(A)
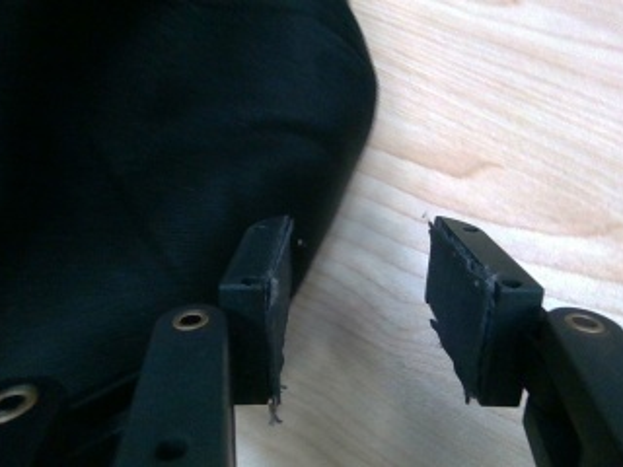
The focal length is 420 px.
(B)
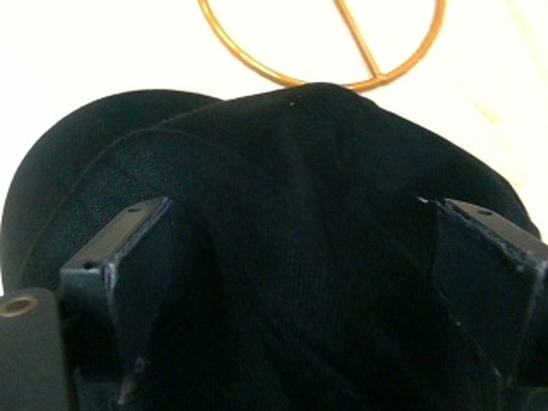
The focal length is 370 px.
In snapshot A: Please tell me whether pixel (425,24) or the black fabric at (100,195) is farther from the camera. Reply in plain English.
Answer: Pixel (425,24) is the more distant one.
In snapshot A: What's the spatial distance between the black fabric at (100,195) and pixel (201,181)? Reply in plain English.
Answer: The distance is about 1.5 inches.
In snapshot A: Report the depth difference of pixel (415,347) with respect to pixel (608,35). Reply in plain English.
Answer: Estimated -2.4 inches.
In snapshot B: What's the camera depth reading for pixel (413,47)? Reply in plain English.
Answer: 9.5 inches, roughly.
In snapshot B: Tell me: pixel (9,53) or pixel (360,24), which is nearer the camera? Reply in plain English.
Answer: It looks like pixel (9,53) is nearer.
